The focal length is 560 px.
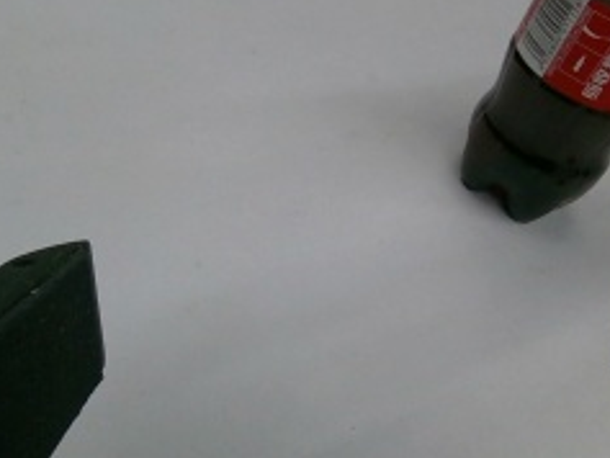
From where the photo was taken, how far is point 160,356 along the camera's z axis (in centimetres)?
17.7

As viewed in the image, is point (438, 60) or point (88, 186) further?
point (438, 60)

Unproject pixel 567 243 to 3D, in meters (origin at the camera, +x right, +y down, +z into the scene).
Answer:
(0.118, 0.006, 0.246)

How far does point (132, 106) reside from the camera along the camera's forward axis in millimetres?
249

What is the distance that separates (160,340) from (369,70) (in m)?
0.190

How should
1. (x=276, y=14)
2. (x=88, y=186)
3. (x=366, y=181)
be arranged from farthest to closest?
1. (x=276, y=14)
2. (x=366, y=181)
3. (x=88, y=186)

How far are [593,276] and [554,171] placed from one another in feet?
0.167

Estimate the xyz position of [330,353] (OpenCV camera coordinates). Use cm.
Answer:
(0.9, 4.3, 18.9)

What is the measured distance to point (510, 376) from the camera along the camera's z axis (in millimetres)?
196

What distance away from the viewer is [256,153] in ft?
0.805

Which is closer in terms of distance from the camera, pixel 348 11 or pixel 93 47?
pixel 93 47

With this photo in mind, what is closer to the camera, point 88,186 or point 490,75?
point 88,186

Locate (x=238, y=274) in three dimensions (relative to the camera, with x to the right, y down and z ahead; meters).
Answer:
(-0.024, 0.016, 0.202)

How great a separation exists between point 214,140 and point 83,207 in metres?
0.064

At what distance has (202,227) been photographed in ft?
0.700

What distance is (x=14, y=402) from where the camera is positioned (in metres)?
0.071

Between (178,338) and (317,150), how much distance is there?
0.111 metres

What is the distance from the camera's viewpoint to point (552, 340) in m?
0.209

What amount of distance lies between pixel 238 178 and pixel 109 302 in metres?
0.075

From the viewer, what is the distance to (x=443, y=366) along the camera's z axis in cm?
19.3

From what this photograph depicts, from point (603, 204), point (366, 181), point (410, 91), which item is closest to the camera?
point (366, 181)

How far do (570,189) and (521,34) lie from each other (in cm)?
6.6

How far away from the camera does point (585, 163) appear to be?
0.223 m
